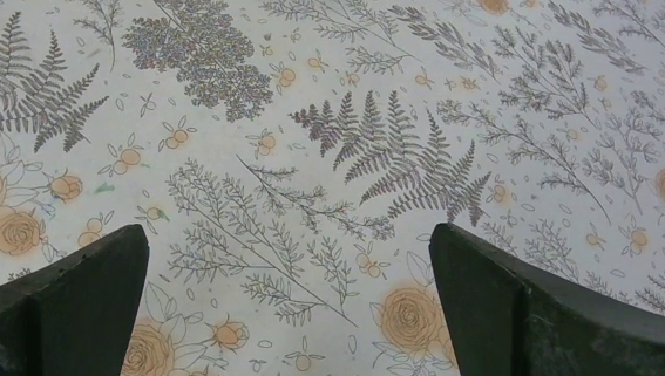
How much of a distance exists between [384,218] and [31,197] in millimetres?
232

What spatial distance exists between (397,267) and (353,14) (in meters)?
0.213

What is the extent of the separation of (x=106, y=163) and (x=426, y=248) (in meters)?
0.224

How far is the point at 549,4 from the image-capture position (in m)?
0.486

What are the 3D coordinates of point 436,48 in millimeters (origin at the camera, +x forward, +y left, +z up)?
(431, -87, 118)

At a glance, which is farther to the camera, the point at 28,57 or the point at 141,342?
the point at 28,57

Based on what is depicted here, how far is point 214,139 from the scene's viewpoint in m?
0.348

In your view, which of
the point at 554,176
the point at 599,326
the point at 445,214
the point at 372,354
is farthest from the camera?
the point at 554,176

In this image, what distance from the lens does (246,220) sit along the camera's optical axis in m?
0.333

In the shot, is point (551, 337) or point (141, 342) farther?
point (141, 342)

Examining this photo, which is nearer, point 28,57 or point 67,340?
point 67,340

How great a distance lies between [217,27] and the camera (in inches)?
15.08

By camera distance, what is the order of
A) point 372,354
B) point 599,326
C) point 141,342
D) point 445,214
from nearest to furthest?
point 599,326 < point 141,342 < point 372,354 < point 445,214

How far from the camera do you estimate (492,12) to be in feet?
1.520

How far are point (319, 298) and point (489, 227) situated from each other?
5.46 inches

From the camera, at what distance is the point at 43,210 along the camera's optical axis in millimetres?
302

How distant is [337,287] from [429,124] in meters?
0.150

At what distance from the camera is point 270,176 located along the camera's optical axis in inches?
13.75

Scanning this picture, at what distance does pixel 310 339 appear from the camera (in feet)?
1.039

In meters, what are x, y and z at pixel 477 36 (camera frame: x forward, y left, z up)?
(0.447, -0.125, 0.132)

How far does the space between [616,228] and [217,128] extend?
312 mm

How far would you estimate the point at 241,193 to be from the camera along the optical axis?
33.9 cm

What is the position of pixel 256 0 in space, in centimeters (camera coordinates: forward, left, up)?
(40.2, 6.2, 15.2)
